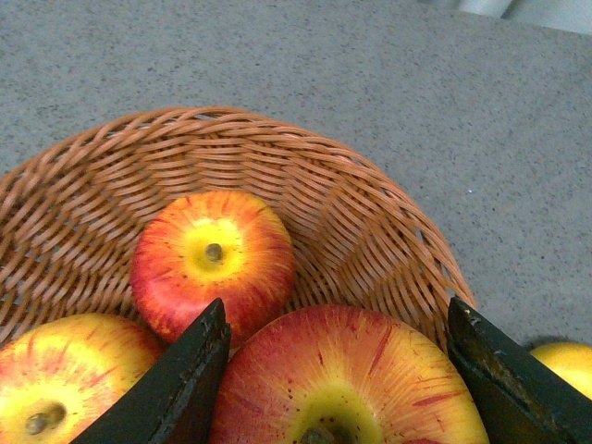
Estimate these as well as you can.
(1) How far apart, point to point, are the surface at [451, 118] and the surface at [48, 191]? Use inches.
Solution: Around 11.3 in, point to point.
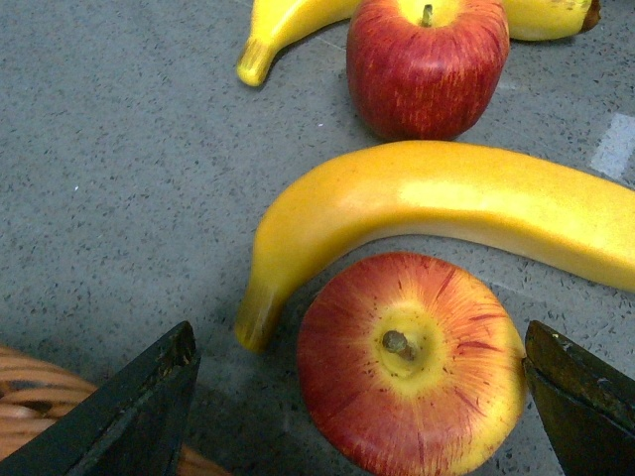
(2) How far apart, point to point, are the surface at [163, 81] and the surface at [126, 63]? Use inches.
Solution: Around 1.3 in, point to point.
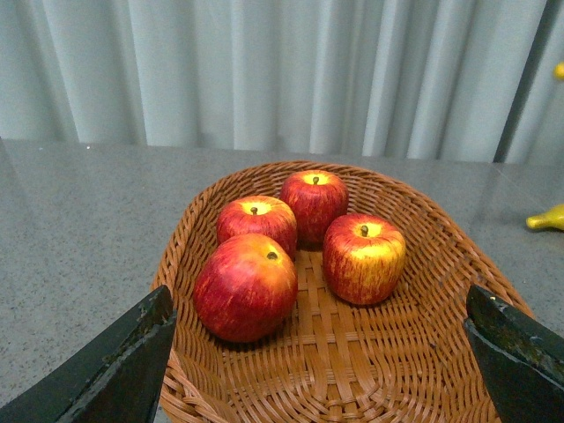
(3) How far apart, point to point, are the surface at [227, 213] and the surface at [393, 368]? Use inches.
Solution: Around 6.9 in, point to point.
